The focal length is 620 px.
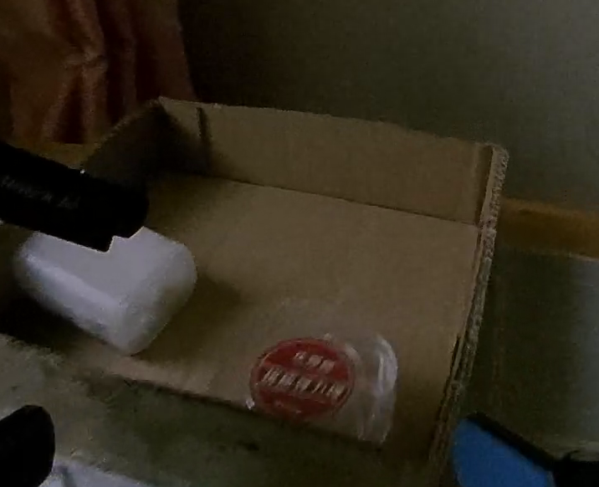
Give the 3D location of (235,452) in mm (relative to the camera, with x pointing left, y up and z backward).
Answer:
(23, -78, -225)

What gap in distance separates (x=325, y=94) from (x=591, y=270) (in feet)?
1.952

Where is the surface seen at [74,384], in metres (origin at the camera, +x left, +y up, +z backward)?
(0.090, -0.056, -0.235)

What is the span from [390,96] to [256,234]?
1.785 feet

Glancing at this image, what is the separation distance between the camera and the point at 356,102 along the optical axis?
906 millimetres

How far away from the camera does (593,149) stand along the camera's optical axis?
81.2 centimetres

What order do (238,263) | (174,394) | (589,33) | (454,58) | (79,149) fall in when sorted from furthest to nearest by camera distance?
(454,58) > (589,33) > (79,149) > (238,263) > (174,394)

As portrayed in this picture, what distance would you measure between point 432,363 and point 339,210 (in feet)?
0.490

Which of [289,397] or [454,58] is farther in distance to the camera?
[454,58]

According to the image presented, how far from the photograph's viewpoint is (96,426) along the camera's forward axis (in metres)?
0.251

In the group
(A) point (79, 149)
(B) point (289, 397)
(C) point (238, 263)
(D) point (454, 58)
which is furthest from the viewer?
(D) point (454, 58)

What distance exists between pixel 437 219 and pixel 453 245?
0.029 metres

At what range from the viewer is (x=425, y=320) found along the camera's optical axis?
33.8cm

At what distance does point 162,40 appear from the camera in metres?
0.719

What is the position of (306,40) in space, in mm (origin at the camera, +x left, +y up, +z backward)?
(-13, 293, -873)

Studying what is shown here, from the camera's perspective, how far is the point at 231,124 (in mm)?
429

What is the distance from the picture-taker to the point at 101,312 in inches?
11.44

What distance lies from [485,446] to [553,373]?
0.235 metres

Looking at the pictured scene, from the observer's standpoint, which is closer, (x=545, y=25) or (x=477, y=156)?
(x=477, y=156)

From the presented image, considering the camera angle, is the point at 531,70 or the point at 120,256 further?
the point at 531,70

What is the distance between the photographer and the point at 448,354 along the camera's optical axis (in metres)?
0.315

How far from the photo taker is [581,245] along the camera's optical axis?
0.415 metres

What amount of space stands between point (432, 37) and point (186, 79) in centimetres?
33.4
